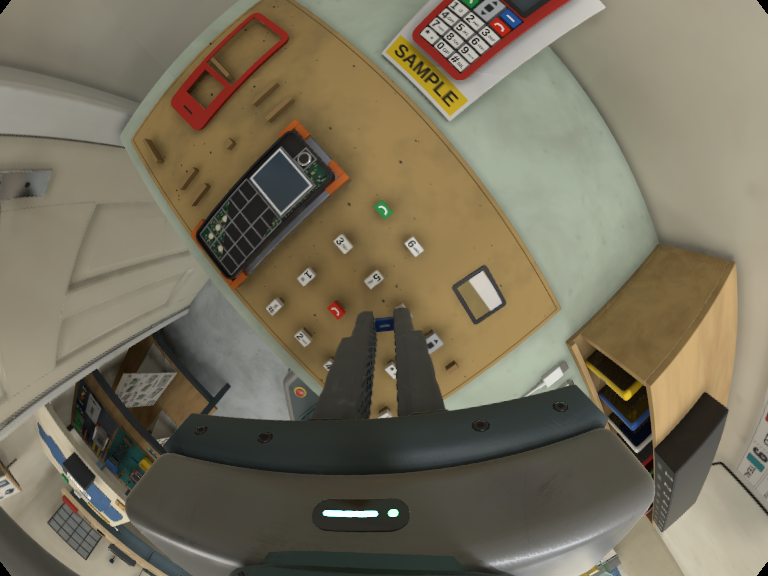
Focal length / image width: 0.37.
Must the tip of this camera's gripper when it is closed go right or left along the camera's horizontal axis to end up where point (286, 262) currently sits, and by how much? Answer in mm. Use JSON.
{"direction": "left", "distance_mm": 87}

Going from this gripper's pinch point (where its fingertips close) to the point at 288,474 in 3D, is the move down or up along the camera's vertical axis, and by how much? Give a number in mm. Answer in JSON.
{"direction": "down", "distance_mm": 17}

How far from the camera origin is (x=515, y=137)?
0.213 metres

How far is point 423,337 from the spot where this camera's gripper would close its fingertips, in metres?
0.062

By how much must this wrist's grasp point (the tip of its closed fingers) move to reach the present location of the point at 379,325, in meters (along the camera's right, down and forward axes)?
(-0.004, 0.000, -0.005)

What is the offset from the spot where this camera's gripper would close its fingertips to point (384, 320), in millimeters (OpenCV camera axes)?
(-1, -4, -6)

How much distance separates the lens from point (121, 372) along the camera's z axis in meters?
1.115

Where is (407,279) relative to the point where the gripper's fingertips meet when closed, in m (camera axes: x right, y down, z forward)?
(0.019, -0.034, 0.037)

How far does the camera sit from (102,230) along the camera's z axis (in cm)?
32.5

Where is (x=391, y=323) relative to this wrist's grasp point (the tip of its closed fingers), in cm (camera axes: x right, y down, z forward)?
(0.4, -0.2, -0.6)

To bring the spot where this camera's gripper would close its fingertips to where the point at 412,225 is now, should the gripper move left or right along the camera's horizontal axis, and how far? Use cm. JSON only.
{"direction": "right", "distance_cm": 2.3}

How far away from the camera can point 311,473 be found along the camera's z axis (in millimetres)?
57

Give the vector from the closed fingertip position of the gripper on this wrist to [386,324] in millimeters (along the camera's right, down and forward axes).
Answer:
(1, -1, -5)

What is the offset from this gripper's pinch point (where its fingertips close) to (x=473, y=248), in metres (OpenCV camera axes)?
(0.076, -0.061, 0.029)

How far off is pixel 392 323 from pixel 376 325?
0.038ft

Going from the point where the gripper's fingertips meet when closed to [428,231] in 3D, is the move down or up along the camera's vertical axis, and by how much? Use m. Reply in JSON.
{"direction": "up", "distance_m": 0.074}

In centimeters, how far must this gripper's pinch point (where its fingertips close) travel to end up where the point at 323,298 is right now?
7.1

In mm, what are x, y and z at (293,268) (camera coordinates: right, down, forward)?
(-80, -17, 242)
